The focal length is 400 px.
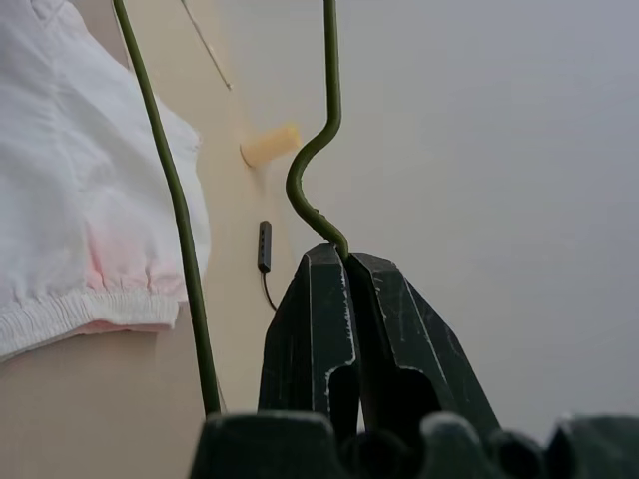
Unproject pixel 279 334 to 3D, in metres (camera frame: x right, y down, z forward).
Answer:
(-0.006, 0.016, 0.067)

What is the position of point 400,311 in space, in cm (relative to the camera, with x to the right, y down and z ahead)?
(1.4, 1.2, 6.6)

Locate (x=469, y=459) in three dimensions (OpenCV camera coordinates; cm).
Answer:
(1.9, 2.8, 4.9)

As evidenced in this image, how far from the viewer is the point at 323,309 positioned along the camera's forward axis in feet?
0.212

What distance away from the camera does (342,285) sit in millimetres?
70

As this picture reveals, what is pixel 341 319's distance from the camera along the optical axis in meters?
0.063

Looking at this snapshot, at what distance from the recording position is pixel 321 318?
6.3 centimetres

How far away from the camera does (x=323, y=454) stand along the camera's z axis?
0.046 metres

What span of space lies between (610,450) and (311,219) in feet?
0.238

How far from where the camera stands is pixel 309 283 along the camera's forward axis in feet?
0.230

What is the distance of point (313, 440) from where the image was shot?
0.046 meters

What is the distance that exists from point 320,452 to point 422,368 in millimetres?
20

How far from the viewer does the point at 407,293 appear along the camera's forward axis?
2.78 inches

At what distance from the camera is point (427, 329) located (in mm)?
64
